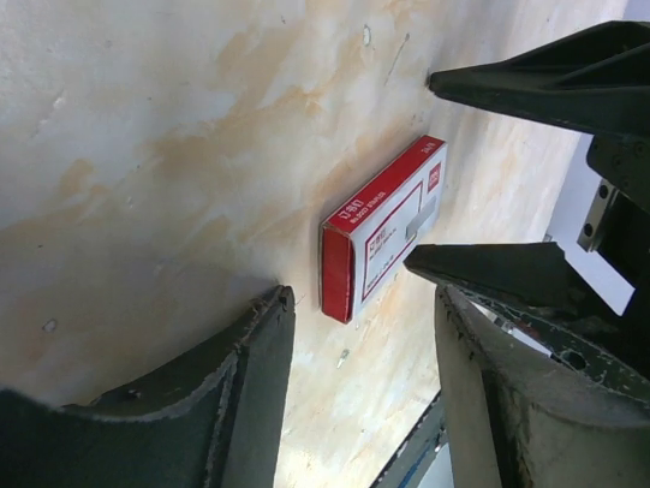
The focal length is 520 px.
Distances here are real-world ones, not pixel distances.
[INFO] measured distance point (197, 451) to point (331, 414): 7 in
[INFO] straight-line distance point (500, 364) to point (401, 148): 4 in
[INFO] distance between point (604, 10) and point (294, 54): 19 in
[INFO] point (604, 10) vs point (197, 451) depth delta: 16 in
[INFO] point (401, 148) camera range: 7 in
[INFO] measured depth of point (294, 54): 5 in
[INFO] lens-to-point (500, 364) distance: 3 in
